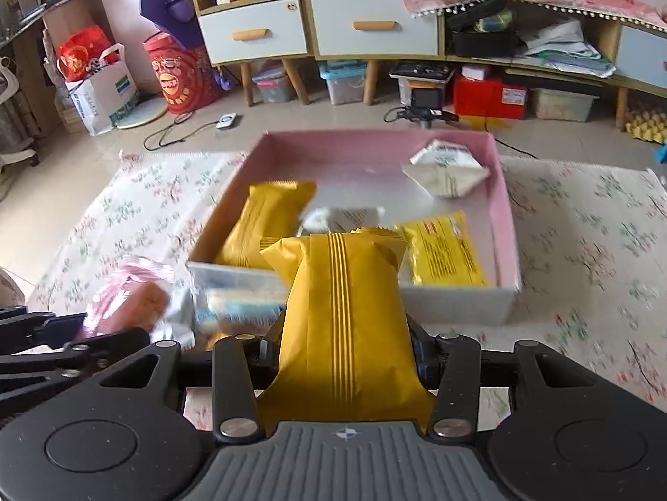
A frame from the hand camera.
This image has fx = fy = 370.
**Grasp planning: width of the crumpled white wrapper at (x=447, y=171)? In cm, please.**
I'd put it at 5.9 cm.

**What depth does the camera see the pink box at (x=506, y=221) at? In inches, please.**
The depth is 10.7 in.

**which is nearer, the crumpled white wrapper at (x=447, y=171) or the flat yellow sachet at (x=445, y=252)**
The nearer one is the flat yellow sachet.

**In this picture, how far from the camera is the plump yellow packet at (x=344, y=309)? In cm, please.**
Approximately 10.6 cm.

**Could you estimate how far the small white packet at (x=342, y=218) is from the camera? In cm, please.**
27.4 cm.

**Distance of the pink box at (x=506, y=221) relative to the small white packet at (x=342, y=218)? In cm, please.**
About 13.1 cm.

